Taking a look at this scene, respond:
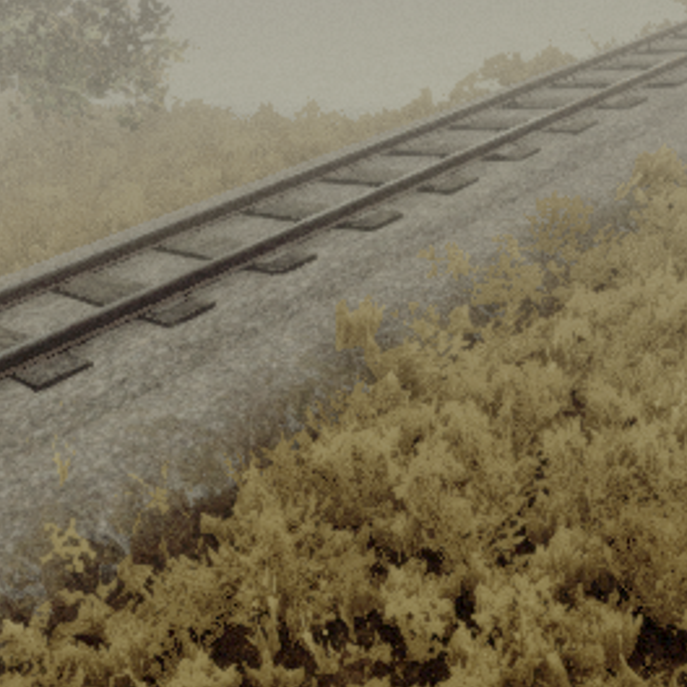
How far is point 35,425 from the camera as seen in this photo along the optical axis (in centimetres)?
614

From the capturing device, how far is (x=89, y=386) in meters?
6.59

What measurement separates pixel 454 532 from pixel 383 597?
0.69m

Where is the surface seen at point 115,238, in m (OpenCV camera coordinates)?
(-2.98, -1.30, 10.91)

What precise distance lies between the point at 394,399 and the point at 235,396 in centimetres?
126

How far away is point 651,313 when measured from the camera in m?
7.75

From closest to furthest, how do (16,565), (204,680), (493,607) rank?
(204,680)
(493,607)
(16,565)

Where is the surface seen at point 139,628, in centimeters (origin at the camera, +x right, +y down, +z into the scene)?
(-120, 167, 457)

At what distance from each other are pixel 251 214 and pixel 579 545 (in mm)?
6582

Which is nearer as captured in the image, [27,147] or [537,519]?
[537,519]

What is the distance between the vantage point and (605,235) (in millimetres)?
9477

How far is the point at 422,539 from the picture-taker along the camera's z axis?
539 centimetres

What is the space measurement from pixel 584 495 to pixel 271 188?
257 inches

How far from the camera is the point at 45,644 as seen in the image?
4.29 metres

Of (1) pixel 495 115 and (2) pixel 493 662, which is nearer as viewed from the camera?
(2) pixel 493 662

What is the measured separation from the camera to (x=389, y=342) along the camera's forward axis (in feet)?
24.0

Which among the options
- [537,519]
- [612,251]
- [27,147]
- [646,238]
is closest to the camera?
[537,519]

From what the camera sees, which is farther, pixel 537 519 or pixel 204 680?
pixel 537 519

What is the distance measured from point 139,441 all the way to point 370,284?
3186 mm

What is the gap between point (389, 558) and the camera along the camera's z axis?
5.18 meters

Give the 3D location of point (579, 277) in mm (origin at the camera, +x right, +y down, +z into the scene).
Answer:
(2235, -556, 8663)

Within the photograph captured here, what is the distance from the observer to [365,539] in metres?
5.22
